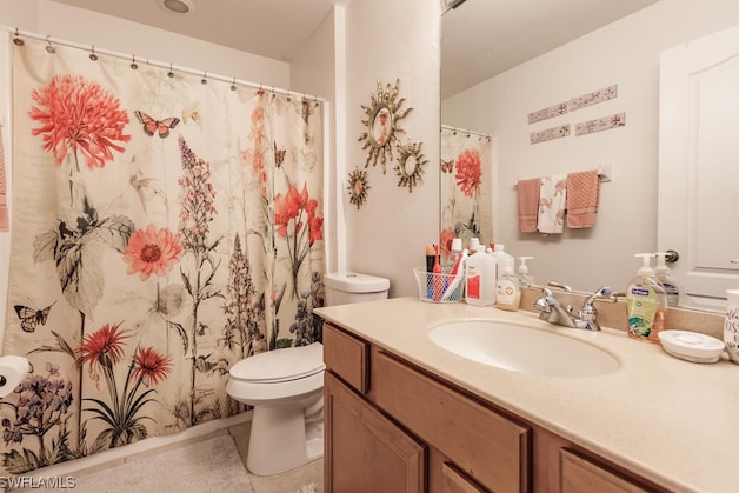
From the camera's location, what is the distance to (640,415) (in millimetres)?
470

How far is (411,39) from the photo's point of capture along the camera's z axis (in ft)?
4.78

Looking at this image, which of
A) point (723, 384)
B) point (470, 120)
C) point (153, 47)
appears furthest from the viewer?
point (153, 47)

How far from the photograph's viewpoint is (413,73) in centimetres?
145

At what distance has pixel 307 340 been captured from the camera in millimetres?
1930

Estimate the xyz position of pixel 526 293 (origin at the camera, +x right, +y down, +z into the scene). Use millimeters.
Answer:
(500, 150, 1074)

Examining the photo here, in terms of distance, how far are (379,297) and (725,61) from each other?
1262 millimetres

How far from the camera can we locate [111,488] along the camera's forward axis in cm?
140

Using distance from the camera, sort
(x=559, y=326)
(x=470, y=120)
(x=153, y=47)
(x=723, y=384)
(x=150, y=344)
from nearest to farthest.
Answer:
(x=723, y=384), (x=559, y=326), (x=470, y=120), (x=150, y=344), (x=153, y=47)

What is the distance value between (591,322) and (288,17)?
219 cm

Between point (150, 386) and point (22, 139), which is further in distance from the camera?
point (150, 386)

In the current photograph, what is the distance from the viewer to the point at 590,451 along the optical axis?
435 millimetres

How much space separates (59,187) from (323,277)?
4.06 feet

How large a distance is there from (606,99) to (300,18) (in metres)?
1.81

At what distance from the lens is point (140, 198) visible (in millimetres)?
1569

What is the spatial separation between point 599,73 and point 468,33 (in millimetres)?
549

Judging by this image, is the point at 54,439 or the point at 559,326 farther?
the point at 54,439

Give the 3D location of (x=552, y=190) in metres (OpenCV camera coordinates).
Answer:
(0.55, -0.17, 1.01)

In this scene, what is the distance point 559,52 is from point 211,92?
155cm

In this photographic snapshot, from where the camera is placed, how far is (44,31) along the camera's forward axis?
1858 millimetres

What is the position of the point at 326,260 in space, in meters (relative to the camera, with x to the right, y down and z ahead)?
(-0.25, 0.08, 1.98)

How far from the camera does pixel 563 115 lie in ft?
3.17

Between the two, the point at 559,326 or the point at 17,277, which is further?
the point at 17,277
